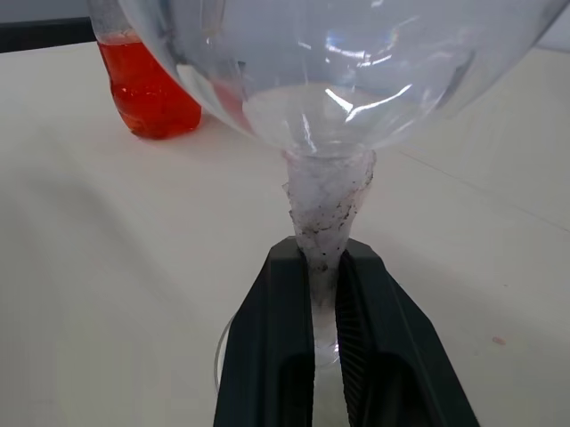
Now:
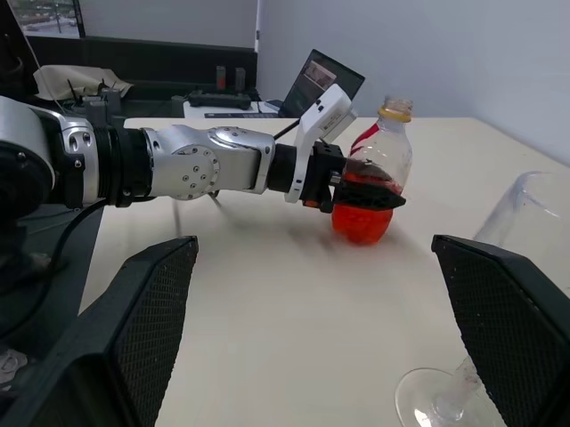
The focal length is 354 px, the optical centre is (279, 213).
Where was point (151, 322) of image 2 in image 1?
on the gripper
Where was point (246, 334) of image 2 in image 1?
out of view
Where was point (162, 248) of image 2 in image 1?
on the gripper
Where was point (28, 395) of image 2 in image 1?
on the gripper
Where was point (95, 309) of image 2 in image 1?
on the gripper
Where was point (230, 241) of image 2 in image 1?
out of view
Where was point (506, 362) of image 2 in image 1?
on the gripper
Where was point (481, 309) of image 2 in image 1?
on the gripper
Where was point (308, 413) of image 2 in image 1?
out of view
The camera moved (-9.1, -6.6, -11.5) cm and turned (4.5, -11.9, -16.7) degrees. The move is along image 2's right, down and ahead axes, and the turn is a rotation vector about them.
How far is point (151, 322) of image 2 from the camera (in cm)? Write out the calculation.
In image 1: it moves with the camera, so can't triangulate
Depth by eye ≈ 7.0 cm
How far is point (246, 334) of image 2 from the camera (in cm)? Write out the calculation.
In image 1: out of view, so can't triangulate
Depth by eye ≈ 27.7 cm
